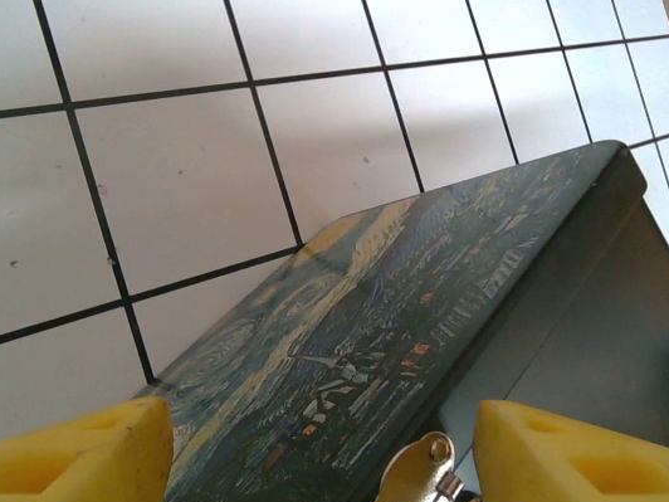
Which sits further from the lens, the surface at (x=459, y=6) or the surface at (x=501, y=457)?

The surface at (x=459, y=6).

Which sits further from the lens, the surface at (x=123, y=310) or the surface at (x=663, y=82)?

The surface at (x=663, y=82).

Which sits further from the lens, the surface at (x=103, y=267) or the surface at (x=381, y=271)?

The surface at (x=103, y=267).

